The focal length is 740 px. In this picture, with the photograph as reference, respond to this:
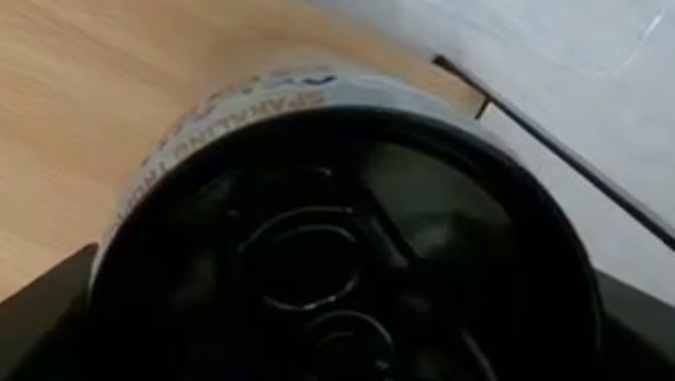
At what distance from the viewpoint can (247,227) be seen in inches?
3.21

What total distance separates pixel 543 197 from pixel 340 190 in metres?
0.02

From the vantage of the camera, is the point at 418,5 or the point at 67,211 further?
the point at 418,5

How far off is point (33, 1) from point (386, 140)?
0.17m

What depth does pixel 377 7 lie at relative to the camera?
26.8cm

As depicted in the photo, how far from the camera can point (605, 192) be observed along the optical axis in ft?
0.99

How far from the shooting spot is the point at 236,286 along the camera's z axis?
82 millimetres

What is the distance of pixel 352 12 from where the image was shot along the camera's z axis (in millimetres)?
267

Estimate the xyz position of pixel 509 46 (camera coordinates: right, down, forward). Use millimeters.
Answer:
(63, -53, 278)

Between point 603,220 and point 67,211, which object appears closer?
point 67,211

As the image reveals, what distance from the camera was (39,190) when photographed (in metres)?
0.23

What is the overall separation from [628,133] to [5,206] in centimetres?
23.0

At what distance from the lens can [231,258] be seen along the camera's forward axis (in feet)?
0.27

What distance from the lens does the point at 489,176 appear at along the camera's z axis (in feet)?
0.27

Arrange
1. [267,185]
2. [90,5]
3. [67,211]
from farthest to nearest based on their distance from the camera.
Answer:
1. [67,211]
2. [90,5]
3. [267,185]

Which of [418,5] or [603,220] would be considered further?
[603,220]

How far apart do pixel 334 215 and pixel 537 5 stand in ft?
0.71

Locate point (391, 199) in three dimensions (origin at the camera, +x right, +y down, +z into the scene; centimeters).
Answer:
(0.6, 0.1, 8.3)

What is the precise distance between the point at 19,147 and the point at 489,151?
7.31 inches

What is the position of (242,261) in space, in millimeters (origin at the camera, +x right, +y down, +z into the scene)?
(-11, 8, 82)

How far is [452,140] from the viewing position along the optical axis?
83mm

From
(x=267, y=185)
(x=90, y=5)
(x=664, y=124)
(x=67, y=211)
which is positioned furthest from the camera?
(x=664, y=124)

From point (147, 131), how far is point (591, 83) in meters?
0.17
